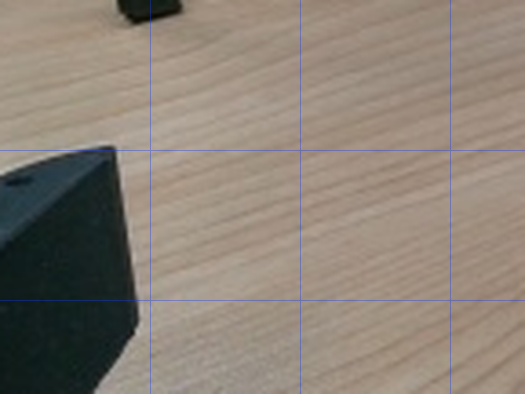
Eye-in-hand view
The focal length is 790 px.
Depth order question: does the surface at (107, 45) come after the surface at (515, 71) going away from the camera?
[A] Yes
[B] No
[A]
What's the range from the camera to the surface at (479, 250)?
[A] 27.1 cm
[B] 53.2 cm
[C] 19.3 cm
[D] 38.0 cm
[C]
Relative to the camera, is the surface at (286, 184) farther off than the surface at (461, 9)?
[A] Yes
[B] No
[B]
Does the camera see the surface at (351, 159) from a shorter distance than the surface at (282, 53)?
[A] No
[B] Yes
[B]
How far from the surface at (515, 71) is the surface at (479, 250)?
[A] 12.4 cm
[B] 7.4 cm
[B]
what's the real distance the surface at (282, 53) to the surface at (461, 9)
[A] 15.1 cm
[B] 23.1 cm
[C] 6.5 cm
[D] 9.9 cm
[C]
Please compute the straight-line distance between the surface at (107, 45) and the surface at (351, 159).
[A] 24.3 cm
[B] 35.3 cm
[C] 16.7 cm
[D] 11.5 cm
[D]
